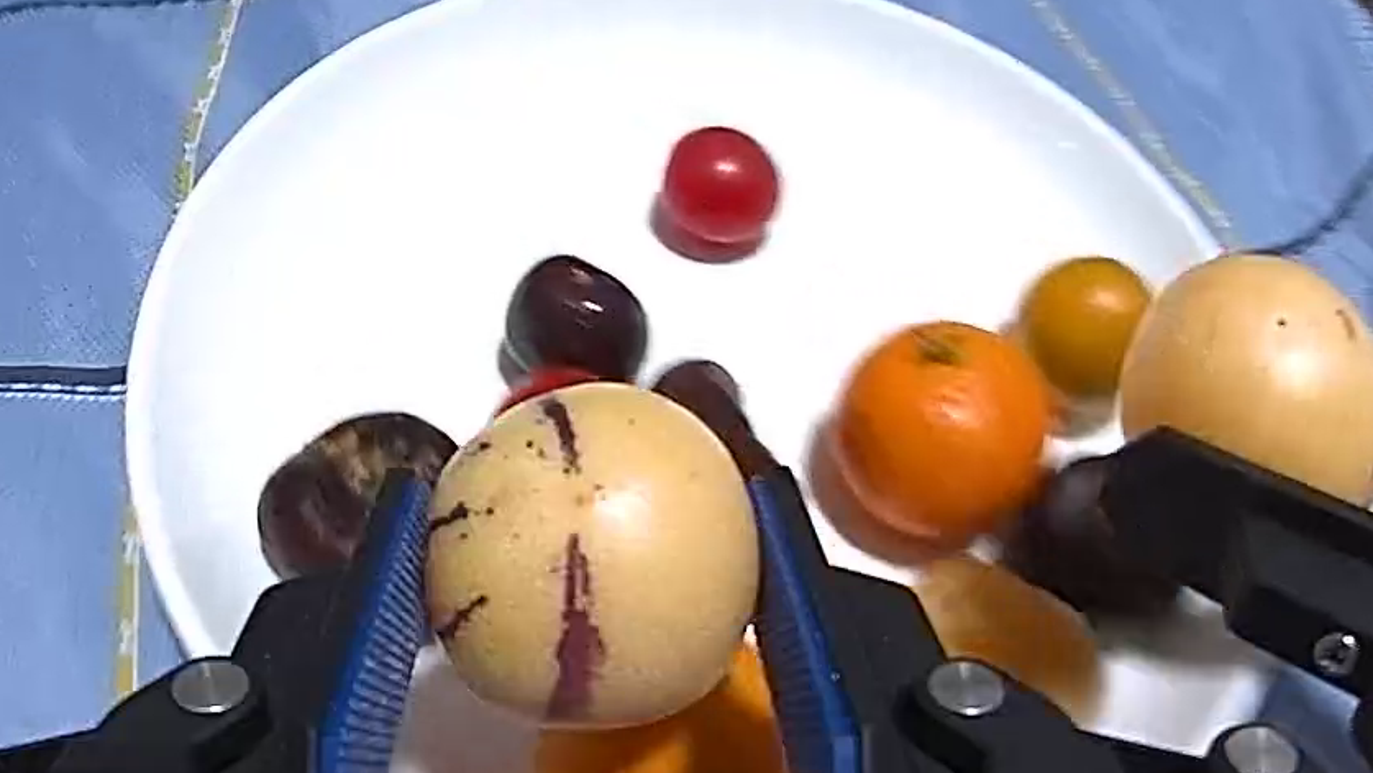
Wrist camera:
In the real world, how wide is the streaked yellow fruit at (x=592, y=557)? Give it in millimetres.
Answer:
36 mm
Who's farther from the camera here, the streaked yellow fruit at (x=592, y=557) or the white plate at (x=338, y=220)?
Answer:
The white plate
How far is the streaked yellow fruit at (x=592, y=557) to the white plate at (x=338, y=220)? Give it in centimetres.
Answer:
15.8 cm
